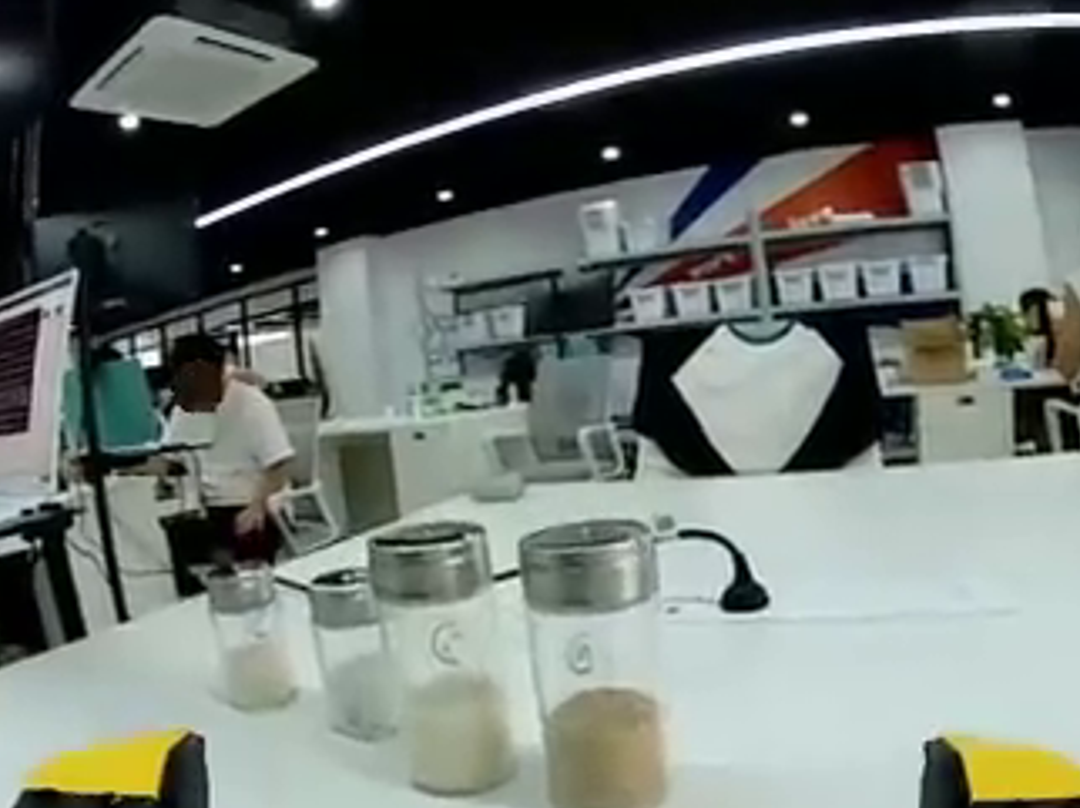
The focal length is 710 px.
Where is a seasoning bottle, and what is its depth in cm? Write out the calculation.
Position in the image: (588, 578)
Opposite edges: (536, 675), (657, 669)
Apparent span = sqrt((657 - 536)^2 + (675 - 669)^2) = 121 px
Real span ≈ 4.7 cm
Depth = focal length * real span / apparent span = 710 * 4.7 / 121 = 27.6 cm
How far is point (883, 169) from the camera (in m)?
4.539
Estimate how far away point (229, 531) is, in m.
2.184
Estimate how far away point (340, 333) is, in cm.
577.7
